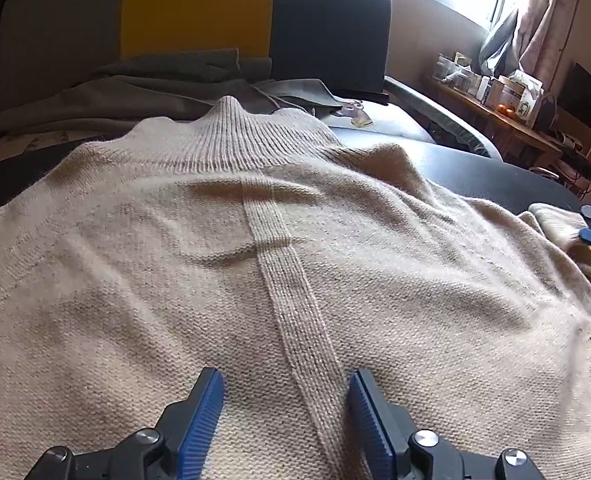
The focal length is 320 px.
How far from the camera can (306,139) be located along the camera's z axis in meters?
0.276

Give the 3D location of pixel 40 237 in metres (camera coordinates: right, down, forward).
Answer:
(-0.151, -0.009, 0.148)

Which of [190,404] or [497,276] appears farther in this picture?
[497,276]

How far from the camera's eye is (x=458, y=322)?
5.60 inches

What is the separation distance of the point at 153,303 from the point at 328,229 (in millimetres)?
102

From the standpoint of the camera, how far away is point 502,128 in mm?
963

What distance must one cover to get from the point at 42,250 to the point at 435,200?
27.2 cm

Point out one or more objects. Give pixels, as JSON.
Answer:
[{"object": "striped chair", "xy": [194, 2]}, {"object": "dark table", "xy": [490, 163]}]

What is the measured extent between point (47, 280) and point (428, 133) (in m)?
0.838

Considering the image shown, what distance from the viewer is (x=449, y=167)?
0.369m

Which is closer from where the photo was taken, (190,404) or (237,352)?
(190,404)

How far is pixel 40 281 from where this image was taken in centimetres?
12.6

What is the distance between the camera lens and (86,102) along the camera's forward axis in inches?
19.09

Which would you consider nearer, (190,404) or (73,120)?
(190,404)

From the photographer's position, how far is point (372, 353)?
0.401ft

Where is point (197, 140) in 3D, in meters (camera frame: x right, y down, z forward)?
(-0.082, -0.088, 0.258)

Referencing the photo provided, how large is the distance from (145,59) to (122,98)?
15.3cm

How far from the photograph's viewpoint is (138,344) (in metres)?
0.111
